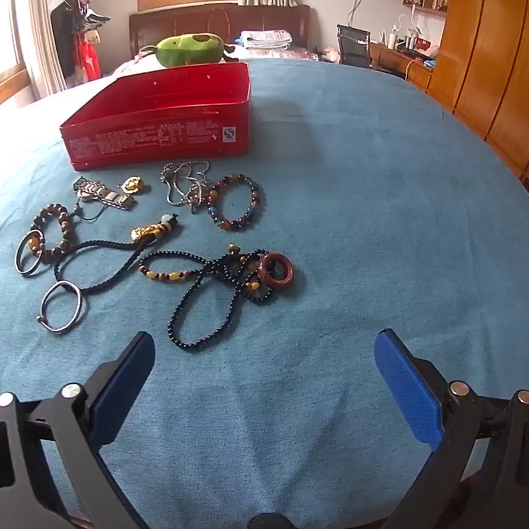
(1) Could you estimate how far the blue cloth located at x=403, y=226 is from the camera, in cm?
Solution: The depth is 25.5 centimetres.
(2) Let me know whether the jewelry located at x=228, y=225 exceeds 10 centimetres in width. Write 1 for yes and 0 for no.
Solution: 0
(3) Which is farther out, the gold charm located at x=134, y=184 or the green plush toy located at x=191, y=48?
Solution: Farther: the green plush toy
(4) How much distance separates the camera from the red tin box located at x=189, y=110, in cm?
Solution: I'd say 25.8 centimetres.
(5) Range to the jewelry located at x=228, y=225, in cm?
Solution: Roughly 23.9 centimetres.
